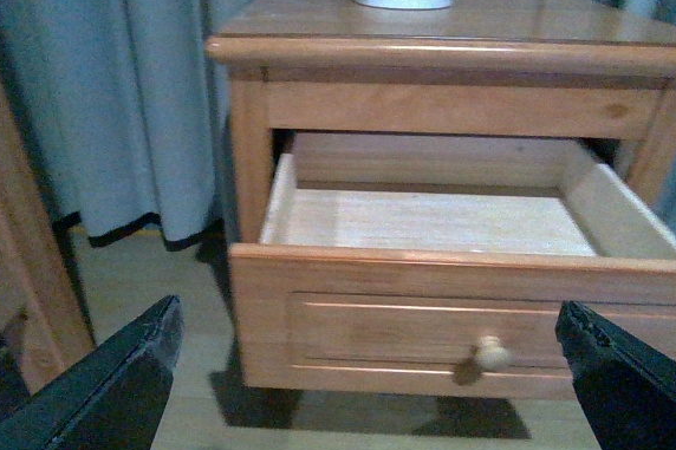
**In the direction the gripper is pointing, how far off is the drawer at pixel (467, 317) in meters? Leave out the unit.**
0.171

**I'm aiming for the drawer at pixel (467, 317): left or right from here?**
right

**wrist cam says up or down from the gripper's centerline for the drawer at pixel (467, 317)?**
down

